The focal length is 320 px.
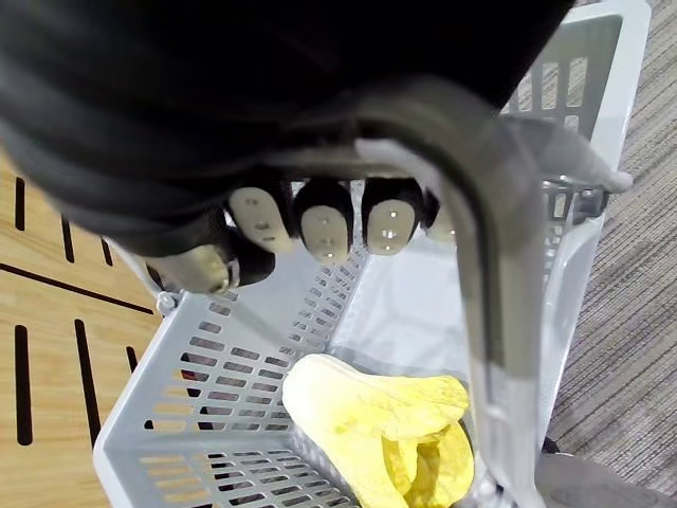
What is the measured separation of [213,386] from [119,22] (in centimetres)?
27.7

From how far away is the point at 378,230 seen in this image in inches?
3.80

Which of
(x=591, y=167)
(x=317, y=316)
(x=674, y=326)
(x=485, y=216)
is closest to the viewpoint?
(x=485, y=216)

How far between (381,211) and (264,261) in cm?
4.3

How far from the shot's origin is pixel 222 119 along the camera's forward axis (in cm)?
5.2

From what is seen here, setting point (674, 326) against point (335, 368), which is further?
point (674, 326)

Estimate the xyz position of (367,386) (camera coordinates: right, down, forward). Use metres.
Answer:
(0.034, 0.111, 0.294)

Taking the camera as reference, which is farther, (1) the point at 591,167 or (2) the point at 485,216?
(1) the point at 591,167

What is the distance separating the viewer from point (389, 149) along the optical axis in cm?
5.6

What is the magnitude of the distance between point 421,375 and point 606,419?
39.1 cm

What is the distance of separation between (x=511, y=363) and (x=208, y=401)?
26.8 cm

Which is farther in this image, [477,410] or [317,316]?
[317,316]

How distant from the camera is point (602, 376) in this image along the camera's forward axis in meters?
0.494

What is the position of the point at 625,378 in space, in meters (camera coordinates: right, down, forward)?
(0.451, 0.171, 0.482)

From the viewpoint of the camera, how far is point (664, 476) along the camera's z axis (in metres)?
0.429

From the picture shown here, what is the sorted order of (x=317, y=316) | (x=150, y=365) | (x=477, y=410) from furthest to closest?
(x=317, y=316), (x=150, y=365), (x=477, y=410)

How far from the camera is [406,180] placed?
0.278 feet

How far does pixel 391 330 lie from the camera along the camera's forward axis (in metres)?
0.343

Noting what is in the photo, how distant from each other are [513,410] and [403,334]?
269 millimetres

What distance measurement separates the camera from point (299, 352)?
0.338m

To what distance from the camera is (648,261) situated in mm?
505

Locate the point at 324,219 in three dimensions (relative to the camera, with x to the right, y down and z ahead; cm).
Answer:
(-0.2, -1.3, 8.9)

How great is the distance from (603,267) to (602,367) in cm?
16.6
